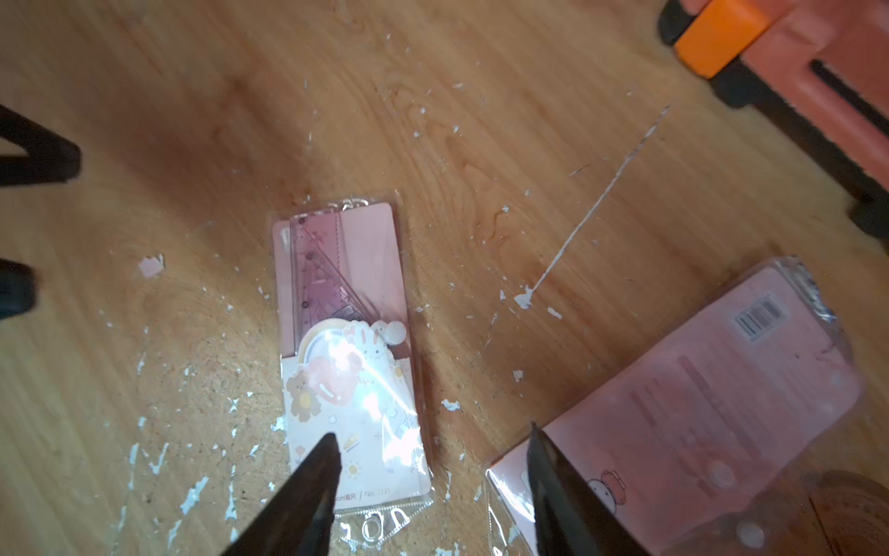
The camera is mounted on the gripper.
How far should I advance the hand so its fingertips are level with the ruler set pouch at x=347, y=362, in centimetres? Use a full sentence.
The fingertips would come level with the ruler set pouch at x=347, y=362 after a forward move of 8.5 cm.
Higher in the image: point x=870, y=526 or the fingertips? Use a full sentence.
The fingertips are higher in the image.
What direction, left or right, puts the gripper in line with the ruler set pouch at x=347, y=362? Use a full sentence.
To center on the ruler set pouch at x=347, y=362, the arm must translate left.
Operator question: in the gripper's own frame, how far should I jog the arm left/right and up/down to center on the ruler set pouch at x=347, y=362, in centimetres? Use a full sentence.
Aligning the claw with the ruler set pouch at x=347, y=362 in the gripper frame takes 5.5 cm left and 4.4 cm down.
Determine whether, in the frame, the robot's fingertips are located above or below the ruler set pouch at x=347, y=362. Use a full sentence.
In the frame, the robot's fingertips are below the ruler set pouch at x=347, y=362.
